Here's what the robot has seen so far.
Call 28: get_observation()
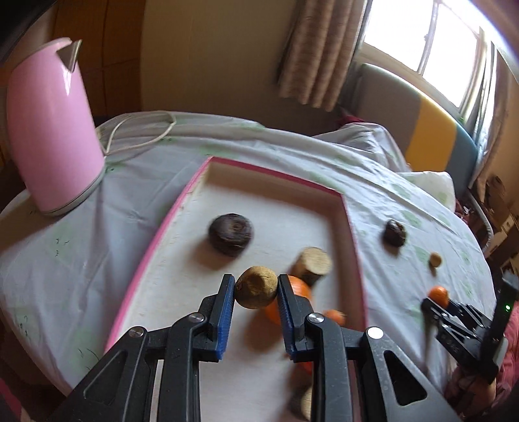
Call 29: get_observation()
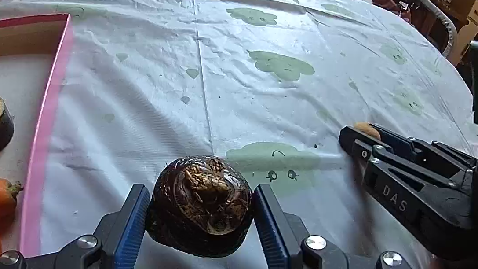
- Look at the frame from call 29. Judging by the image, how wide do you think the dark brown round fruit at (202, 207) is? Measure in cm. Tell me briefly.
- Best guess: 4.3 centimeters.
